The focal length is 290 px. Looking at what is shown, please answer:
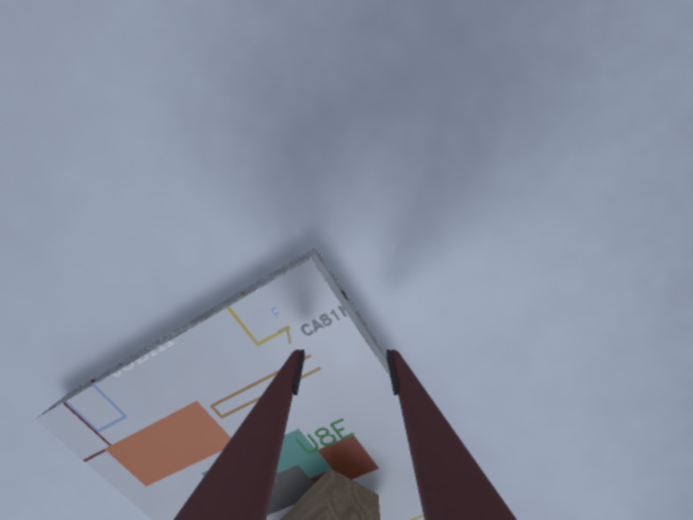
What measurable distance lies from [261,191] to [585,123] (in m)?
0.131

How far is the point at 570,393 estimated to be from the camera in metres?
0.151

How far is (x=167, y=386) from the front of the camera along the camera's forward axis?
0.136m

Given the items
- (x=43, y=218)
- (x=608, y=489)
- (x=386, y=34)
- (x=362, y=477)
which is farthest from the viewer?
(x=608, y=489)

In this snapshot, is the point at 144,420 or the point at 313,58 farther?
the point at 144,420

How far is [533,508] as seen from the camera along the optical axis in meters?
0.178

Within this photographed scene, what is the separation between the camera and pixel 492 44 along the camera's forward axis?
10.5cm

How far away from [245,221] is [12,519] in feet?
0.883

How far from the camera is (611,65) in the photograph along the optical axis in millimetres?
106

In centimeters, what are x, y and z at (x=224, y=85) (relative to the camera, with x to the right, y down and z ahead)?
(-4.7, -6.7, 11.2)

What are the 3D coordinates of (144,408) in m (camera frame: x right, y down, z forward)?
(-0.098, 0.071, 0.140)

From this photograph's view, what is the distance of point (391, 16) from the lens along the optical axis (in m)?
0.103

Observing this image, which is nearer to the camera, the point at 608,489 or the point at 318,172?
the point at 318,172

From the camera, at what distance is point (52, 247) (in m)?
0.134

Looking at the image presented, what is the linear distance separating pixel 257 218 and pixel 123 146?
6.0cm

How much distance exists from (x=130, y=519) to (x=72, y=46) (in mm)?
266

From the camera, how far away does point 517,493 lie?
0.573 feet

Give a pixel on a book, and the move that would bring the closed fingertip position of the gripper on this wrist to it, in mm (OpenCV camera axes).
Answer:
[219, 381], offset (-58, 20, 22)
